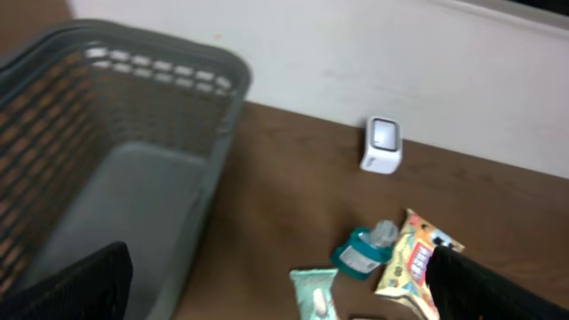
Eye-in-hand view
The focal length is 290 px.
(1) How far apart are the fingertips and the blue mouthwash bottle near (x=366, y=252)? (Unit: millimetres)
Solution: The fingertips are 416 millimetres from the blue mouthwash bottle near (x=366, y=252).
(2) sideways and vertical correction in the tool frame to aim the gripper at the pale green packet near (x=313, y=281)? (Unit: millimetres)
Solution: To line the gripper up with the pale green packet near (x=313, y=281) in its own frame, it should move 46 millimetres right and 341 millimetres down.
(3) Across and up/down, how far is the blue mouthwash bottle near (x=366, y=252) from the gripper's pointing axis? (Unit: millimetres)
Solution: The in-plane displacement from the gripper axis to the blue mouthwash bottle near (x=366, y=252) amounts to 131 millimetres right and 271 millimetres down.
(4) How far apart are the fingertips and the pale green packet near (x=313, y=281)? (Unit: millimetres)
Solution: The fingertips are 450 millimetres from the pale green packet near (x=313, y=281).
